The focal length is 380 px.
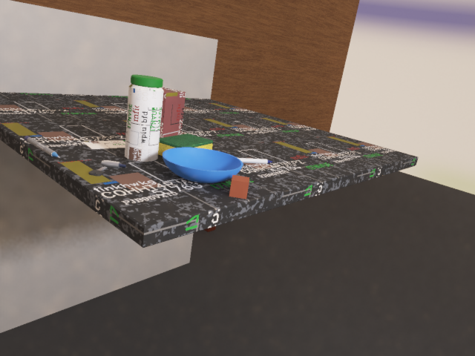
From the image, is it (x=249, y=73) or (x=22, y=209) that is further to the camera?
(x=249, y=73)

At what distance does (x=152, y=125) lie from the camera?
0.679 meters

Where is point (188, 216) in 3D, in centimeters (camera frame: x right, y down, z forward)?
(-6.7, 5.3, 51.5)

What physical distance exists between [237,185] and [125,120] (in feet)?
1.830

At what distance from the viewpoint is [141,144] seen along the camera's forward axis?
0.682 m

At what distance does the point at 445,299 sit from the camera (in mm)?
2092

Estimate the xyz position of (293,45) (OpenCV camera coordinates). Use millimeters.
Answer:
(643, -1521, 4387)

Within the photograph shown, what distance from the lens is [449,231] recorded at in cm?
308.3

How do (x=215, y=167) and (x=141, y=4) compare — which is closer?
(x=215, y=167)

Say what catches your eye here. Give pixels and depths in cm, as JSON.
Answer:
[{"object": "jar", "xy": [143, 119], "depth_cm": 66.8}, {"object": "bowl", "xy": [202, 162], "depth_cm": 72.3}]

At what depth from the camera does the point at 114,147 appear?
0.768m

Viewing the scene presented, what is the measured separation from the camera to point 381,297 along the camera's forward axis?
6.618ft

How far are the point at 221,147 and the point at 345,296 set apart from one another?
55.06 inches

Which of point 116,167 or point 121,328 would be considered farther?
point 121,328

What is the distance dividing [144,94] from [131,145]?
0.312 feet

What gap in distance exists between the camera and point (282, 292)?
1.918 m

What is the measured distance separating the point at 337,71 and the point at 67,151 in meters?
4.983

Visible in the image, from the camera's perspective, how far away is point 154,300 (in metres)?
1.712
